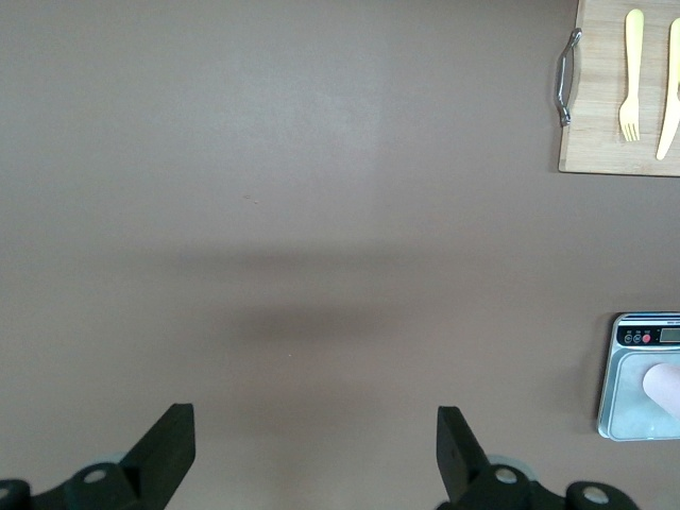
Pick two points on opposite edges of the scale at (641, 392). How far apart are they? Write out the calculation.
Real size ≈ 19.8 cm
Opposite edges: (639, 312), (639, 440)
Size in pixels = 440 − 312 = 128 px
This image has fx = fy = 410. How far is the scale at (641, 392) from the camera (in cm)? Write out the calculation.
Depth = focal length × real size / size in pixels = 410 × 19.8 / 128 = 63.4 cm
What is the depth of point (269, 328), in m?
0.56
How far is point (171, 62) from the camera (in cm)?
48.6
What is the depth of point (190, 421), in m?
0.15
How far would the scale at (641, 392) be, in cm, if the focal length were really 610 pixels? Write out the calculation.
Depth = focal length × real size / size in pixels = 610 × 19.8 / 128 = 94.4 cm
